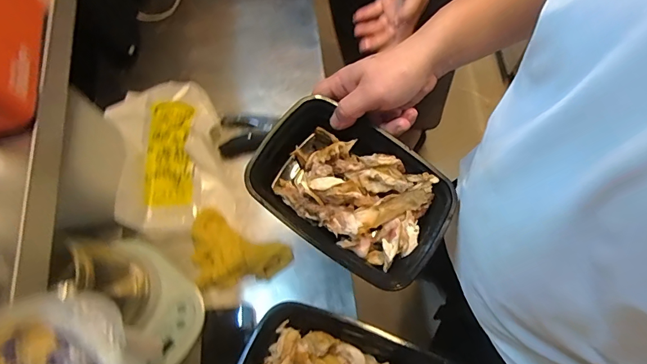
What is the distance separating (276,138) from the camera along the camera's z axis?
0.447 metres

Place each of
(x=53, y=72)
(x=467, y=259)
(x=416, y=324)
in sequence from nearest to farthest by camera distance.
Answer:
(x=467, y=259)
(x=53, y=72)
(x=416, y=324)

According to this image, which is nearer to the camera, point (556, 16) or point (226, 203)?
point (556, 16)

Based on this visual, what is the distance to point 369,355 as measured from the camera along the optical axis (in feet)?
1.326

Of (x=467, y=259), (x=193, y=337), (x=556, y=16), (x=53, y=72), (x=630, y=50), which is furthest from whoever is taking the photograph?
(x=193, y=337)

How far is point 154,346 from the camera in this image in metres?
0.605

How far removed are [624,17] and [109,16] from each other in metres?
0.825

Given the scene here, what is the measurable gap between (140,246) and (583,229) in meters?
0.633

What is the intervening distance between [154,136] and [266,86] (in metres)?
0.221

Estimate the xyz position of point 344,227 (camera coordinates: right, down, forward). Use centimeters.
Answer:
(2.2, 4.7, 42.6)

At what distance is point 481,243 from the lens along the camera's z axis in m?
0.370

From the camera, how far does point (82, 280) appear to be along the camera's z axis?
20.29 inches

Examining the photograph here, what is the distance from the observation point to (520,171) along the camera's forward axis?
292mm

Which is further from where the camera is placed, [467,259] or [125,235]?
[125,235]

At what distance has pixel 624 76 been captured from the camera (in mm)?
201

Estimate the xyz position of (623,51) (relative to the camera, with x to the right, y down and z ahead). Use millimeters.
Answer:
(153, -67, 202)

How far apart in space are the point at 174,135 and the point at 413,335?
569 mm

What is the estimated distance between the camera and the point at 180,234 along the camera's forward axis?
71.0 cm

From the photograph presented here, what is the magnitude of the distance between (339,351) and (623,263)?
10.31 inches

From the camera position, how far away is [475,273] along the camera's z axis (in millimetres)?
407

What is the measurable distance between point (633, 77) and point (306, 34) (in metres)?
0.718

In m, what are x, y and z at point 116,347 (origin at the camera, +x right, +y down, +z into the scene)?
(-0.164, 0.132, 0.336)

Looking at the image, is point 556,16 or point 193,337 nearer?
point 556,16
